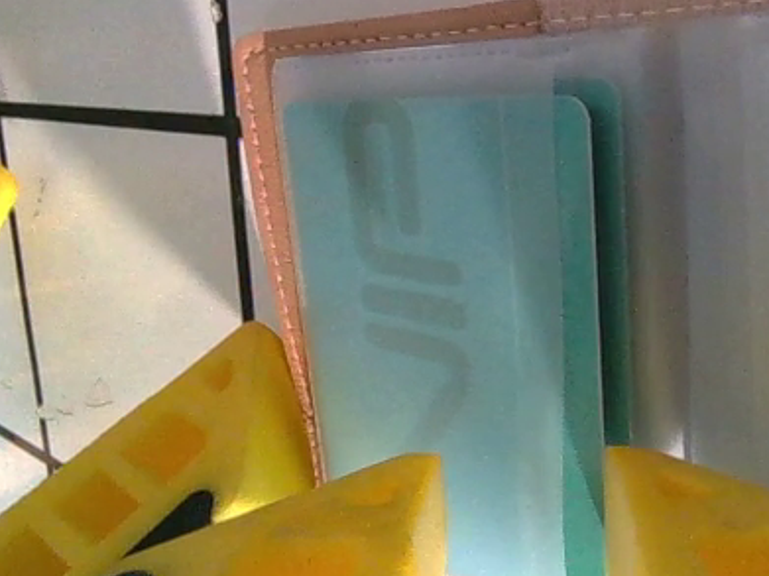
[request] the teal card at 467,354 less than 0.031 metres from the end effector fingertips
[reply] Yes
